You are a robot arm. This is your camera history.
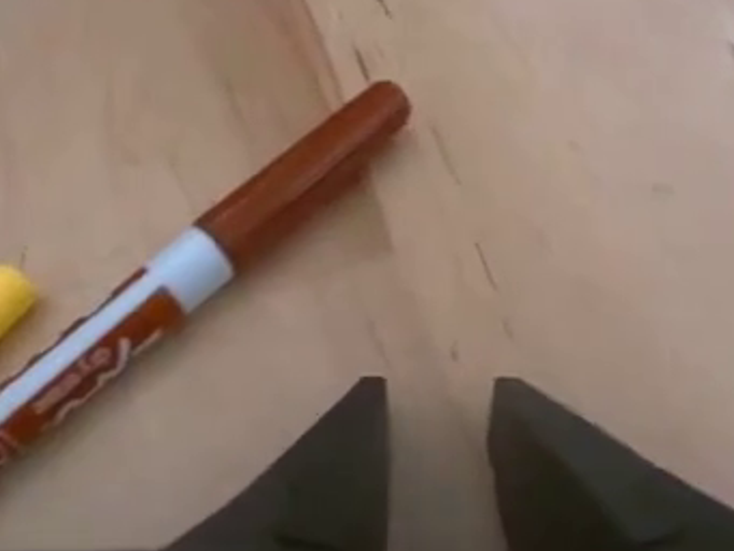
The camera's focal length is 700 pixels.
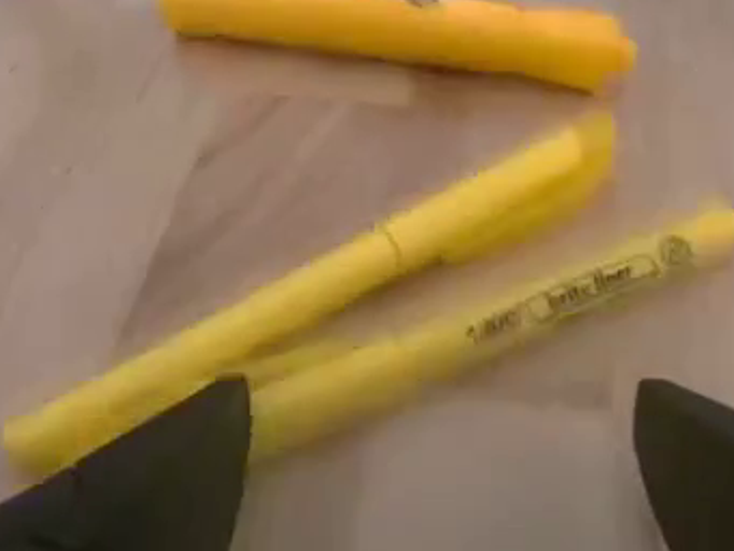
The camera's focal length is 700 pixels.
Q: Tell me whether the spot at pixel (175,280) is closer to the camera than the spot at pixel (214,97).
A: Yes.
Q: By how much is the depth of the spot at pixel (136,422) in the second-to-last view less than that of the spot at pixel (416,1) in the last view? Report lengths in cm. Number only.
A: 6.4
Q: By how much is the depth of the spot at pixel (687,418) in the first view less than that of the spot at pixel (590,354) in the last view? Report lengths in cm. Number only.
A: 2.4
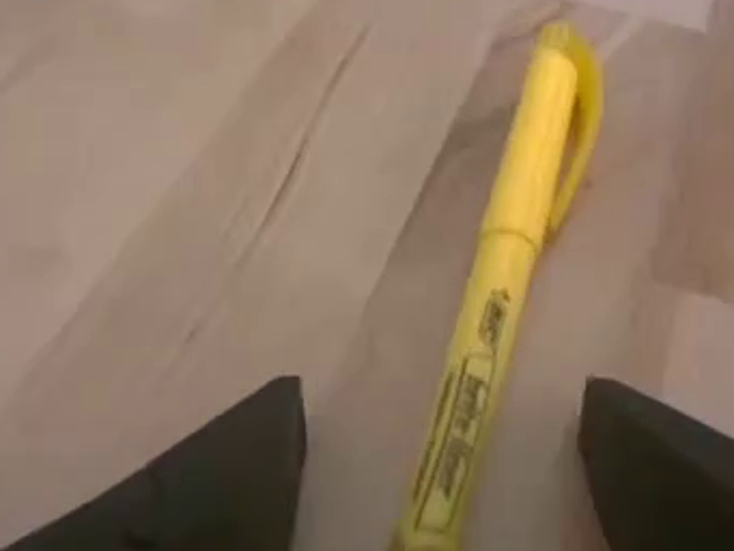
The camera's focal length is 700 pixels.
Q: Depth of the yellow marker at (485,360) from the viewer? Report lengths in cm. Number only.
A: 10.8
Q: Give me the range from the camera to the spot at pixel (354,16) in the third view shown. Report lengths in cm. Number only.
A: 17.1
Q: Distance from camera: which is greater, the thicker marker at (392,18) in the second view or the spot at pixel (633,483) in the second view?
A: thicker marker at (392,18) in the second view
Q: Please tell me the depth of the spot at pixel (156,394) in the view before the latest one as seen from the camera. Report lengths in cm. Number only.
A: 11.2
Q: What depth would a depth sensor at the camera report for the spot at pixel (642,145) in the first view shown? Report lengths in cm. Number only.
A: 11.9
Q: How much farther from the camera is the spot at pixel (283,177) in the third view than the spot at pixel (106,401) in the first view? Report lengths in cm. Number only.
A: 4.4
